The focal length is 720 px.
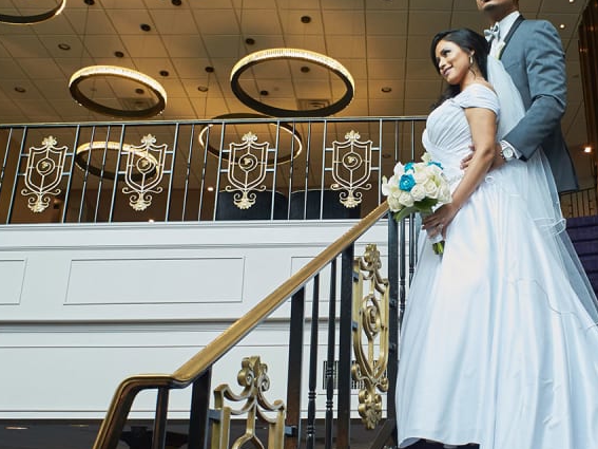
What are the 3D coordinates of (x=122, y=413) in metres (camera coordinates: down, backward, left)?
(0.36, -1.42, 0.33)

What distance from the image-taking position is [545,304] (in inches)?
88.2

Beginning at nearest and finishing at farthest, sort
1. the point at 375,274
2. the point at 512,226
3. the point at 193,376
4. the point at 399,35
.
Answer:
the point at 193,376 → the point at 512,226 → the point at 375,274 → the point at 399,35

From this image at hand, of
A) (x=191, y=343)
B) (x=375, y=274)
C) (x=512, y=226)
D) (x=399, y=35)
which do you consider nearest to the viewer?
(x=512, y=226)

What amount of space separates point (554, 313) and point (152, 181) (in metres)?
5.15

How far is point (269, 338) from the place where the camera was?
18.3ft

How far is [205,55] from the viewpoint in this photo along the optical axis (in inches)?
481

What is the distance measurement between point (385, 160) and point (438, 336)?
45.8ft

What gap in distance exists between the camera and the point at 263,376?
6.17 ft

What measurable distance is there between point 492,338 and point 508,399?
0.25 m

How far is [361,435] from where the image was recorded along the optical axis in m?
7.80

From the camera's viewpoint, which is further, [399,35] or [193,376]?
[399,35]

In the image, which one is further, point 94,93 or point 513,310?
point 94,93

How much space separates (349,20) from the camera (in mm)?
11002

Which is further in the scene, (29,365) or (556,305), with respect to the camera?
(29,365)

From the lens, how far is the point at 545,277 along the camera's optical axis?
231 cm

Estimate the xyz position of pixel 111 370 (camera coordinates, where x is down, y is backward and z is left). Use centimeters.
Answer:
(113, -583, 142)

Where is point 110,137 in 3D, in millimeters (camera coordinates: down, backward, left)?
(-1700, -15083, 3646)

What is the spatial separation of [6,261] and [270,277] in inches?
85.5

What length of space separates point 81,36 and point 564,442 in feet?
37.0

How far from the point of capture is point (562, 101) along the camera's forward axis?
266cm

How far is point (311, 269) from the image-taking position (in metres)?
2.18

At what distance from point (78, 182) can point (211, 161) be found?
371 cm
